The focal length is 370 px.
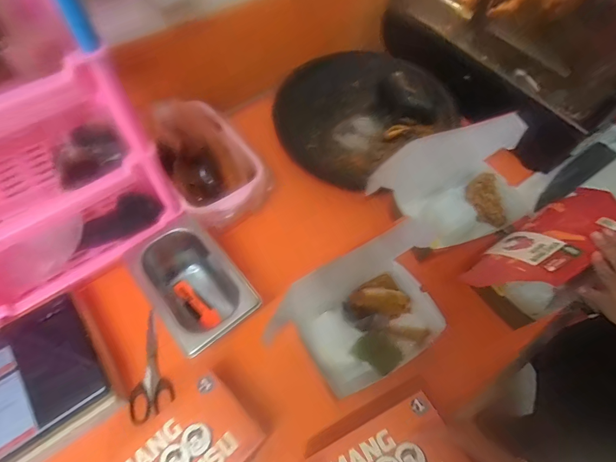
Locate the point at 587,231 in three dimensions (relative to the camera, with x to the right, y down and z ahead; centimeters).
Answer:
(39.8, 0.1, 52.8)

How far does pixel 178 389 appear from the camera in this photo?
1.651ft

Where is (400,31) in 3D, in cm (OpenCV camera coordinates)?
(20.4, -44.1, 81.2)

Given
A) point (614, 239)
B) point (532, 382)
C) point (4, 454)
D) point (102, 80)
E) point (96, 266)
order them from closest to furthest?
point (102, 80) < point (4, 454) < point (614, 239) < point (96, 266) < point (532, 382)

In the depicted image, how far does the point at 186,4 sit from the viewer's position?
661 mm

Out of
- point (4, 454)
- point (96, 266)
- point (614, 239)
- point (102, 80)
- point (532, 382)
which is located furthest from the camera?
point (532, 382)

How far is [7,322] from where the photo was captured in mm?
495

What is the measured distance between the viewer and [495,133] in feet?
1.935

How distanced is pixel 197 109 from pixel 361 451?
0.558m

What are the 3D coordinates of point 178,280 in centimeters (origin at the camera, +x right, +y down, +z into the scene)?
(-20.5, 7.8, 57.4)

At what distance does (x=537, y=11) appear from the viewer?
2.047 feet

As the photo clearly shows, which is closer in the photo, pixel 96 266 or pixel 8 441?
pixel 8 441

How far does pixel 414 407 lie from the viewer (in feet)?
1.466

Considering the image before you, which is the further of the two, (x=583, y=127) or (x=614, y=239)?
(x=583, y=127)

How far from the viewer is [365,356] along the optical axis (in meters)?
0.489

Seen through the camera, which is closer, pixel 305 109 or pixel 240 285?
pixel 240 285

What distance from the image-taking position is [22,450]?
43.6 centimetres

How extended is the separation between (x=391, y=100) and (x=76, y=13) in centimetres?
55.8

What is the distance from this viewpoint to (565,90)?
24.39 inches

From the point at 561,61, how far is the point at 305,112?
0.440 meters

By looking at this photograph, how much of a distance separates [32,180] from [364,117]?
0.562m

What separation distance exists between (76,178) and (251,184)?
24.4 cm

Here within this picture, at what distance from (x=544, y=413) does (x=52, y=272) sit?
0.944m
